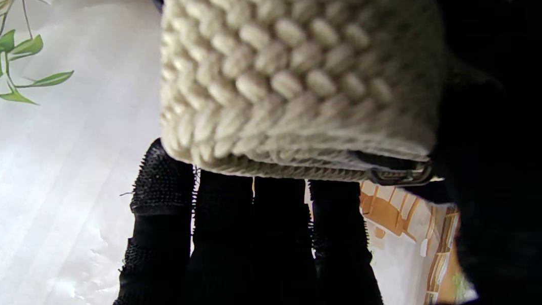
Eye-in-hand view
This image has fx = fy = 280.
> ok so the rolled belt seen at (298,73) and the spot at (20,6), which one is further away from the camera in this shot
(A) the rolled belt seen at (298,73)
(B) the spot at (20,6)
(B)
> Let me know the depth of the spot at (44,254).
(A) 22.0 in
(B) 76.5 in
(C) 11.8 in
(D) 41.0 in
(C)
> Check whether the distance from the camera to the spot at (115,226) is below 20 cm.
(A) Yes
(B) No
(B)
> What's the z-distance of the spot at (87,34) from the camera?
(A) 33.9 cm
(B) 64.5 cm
(A)
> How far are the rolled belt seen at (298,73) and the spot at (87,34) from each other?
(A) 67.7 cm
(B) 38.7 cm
(B)
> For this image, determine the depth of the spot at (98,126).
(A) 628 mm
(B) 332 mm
(B)
